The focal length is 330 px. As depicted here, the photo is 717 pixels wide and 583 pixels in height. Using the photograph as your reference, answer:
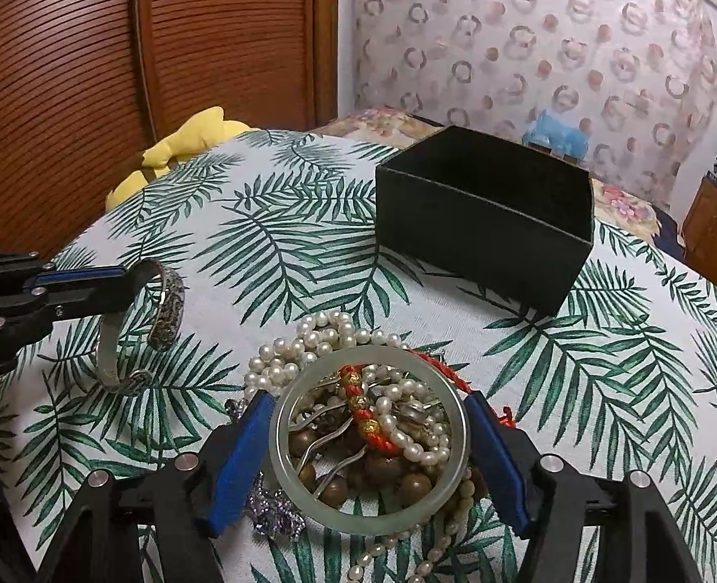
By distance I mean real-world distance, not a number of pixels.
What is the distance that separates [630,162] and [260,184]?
2.06 metres

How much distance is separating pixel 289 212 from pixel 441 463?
0.21 meters

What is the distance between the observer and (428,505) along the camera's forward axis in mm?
88

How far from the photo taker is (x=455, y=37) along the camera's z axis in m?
1.48

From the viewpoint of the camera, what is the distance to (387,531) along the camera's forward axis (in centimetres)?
8.4

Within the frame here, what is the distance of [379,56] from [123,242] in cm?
221.0

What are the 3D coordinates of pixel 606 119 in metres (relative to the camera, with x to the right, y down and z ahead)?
(1.394, -1.019, 1.288)

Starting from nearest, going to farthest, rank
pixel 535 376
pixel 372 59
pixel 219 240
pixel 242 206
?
pixel 535 376 < pixel 219 240 < pixel 242 206 < pixel 372 59

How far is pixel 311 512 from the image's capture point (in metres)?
0.09

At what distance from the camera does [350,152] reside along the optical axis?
0.35 metres

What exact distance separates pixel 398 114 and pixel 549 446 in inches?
59.56

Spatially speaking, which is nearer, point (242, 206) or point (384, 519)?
point (384, 519)

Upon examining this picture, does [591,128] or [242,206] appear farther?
[591,128]

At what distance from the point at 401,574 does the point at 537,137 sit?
2.06 meters

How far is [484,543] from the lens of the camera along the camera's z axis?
0.09 meters

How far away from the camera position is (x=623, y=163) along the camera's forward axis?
53.01 inches

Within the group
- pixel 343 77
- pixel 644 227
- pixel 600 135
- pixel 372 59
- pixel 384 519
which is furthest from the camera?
pixel 343 77

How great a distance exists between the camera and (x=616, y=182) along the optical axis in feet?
4.69

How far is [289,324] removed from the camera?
175 millimetres

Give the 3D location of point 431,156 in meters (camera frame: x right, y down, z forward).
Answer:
(0.057, -0.108, 0.242)

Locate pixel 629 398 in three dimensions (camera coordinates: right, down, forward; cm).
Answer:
(15.2, 5.7, 13.1)

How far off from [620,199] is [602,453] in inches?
52.12

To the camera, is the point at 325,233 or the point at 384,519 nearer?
the point at 384,519
